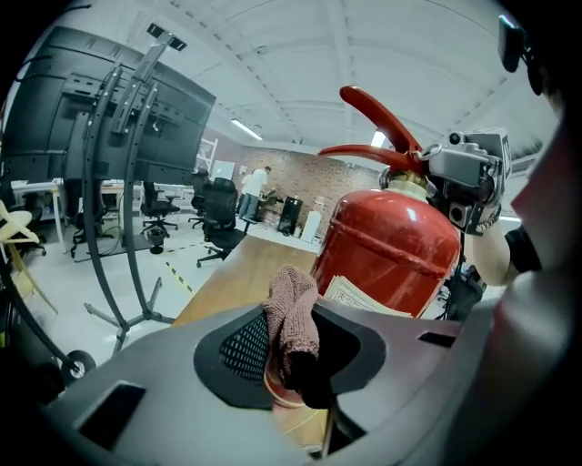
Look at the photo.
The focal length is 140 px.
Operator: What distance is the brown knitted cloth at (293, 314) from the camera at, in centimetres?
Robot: about 9.0 centimetres
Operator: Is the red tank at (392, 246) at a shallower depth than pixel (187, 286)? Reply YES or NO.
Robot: YES
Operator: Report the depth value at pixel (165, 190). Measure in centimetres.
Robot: about 191.5 centimetres
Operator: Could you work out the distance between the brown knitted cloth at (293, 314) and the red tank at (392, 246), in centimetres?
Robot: about 8.1 centimetres
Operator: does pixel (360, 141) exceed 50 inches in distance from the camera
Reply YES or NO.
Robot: YES
